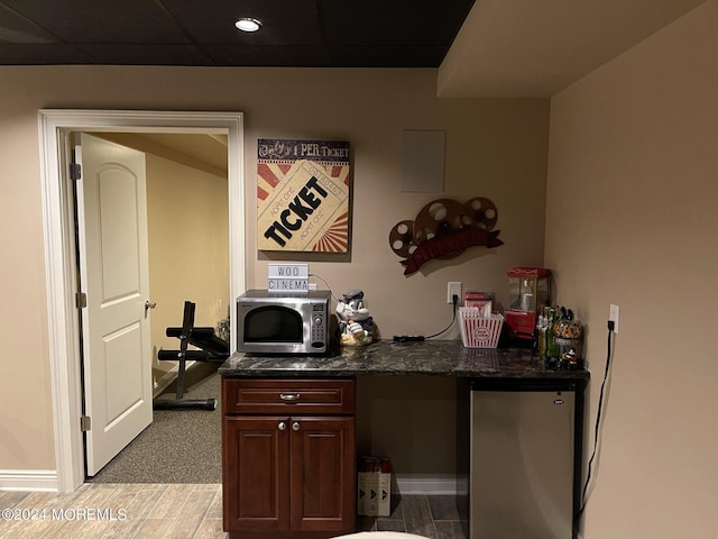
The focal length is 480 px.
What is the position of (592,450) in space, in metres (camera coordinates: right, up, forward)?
(1.05, -0.81, 2.17)

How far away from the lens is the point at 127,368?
3256mm

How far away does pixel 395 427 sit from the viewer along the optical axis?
2.77 meters

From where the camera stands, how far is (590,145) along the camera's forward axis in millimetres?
2191

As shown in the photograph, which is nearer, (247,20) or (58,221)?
(247,20)

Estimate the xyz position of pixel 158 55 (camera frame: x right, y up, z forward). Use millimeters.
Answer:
(-1014, 1082, 2439)

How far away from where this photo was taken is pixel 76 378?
9.06ft

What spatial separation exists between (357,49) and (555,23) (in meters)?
1.01

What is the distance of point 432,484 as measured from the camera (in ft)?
9.11

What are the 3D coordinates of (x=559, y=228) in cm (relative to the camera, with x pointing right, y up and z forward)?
(105, 21, 252)

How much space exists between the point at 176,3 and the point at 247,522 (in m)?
2.23

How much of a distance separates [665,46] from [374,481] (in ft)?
7.51

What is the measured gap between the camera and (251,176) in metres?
2.66

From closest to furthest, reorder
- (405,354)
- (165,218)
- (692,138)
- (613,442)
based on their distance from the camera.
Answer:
(692,138) → (613,442) → (405,354) → (165,218)

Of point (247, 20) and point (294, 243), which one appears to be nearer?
point (247, 20)

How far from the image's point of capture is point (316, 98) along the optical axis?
8.60 feet

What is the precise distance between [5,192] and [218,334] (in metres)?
2.99

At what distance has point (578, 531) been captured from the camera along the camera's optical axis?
7.58 feet

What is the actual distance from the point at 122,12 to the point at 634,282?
228cm

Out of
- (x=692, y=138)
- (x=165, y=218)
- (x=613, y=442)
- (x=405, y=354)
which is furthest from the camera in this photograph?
(x=165, y=218)

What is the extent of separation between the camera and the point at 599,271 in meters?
2.11

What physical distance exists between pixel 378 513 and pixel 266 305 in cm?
126

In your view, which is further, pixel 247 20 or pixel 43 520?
pixel 43 520
